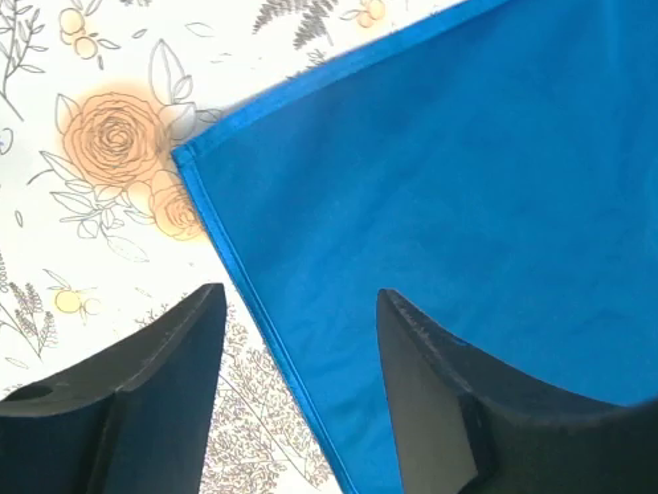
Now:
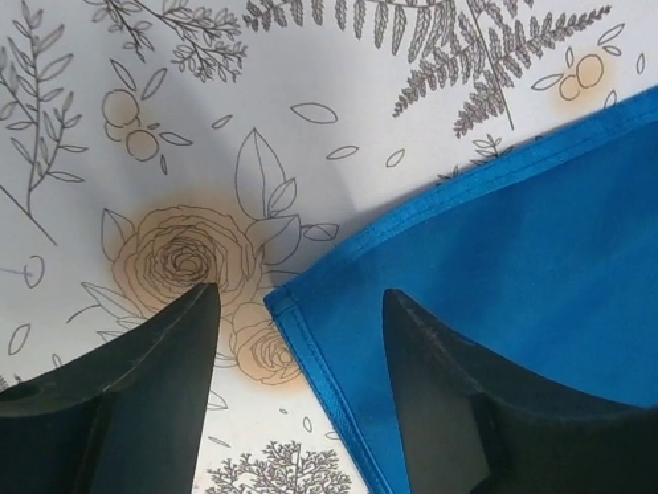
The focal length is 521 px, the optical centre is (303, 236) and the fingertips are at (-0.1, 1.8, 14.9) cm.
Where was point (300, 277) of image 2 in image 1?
[197, 145]
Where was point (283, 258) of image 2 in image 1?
[185, 135]
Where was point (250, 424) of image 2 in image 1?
[166, 276]
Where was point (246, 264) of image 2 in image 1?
[159, 139]
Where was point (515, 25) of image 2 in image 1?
out of view
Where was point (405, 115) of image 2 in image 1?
[260, 34]
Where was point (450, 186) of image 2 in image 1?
[295, 83]
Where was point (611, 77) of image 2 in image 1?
[390, 13]
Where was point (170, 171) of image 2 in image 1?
[104, 67]
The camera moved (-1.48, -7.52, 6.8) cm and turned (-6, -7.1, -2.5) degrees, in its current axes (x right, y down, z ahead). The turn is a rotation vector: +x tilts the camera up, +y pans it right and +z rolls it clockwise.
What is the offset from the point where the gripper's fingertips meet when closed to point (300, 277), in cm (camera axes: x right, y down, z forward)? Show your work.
Match in image 1: (197, 145)
Lens distortion: small
Corrected for the turn = (197, 145) rotated by (6, 7.1, 2.5) degrees = (266, 86)
Parallax in y = 86 − 277 = -191 px
Pixels from centre = 86 − 236 = -150 px
Depth = (focal length × move down − pixels from centre × move ahead) / parallax = (521 × (-7.52) − (-150) × 6.8) / (-191) = (-3917.92 − (-1020)) / (-191) = -2897.92 / (-191) = 15.2 cm
Right of the camera = (x − centre x) × depth / focal length = (300 − 303) × 15.2 / 521 = -0.1 cm
Down from the camera = (y − centre y) × depth / focal length = (277 − 236) × 15.2 / 521 = 1.2 cm
Offset = (right, down, depth) − fingertips = (-0.1, 1.2, 15.2) − (-0.1, 1.8, 14.9) = (0.0, -0.6, 0.3) cm
Between the fingers? maybe
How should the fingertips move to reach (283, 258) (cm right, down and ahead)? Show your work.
Match in image 1: (185, 135)
Lens distortion: small
Corrected for the turn = (185, 135) rotated by (6, 7.1, 2.5) degrees = (255, 76)
Parallax in y = 76 − 258 = -182 px
Pixels from centre = 76 − 236 = -160 px
Depth = (focal length × move down − pixels from centre × move ahead) / parallax = (521 × (-7.52) − (-160) × 6.8) / (-182) = (-3917.92 − (-1088)) / (-182) = -2829.92 / (-182) = 15.5 cm
Right of the camera = (x − centre x) × depth / focal length = (283 − 303) × 15.5 / 521 = -0.6 cm
Down from the camera = (y − centre y) × depth / focal length = (258 − 236) × 15.5 / 521 = 0.7 cm
Offset = (right, down, depth) − fingertips = (-0.6, 0.7, 15.5) − (-0.1, 1.8, 14.9) = (-0.5, -1.1, 0.6) cm
Between the fingers? maybe
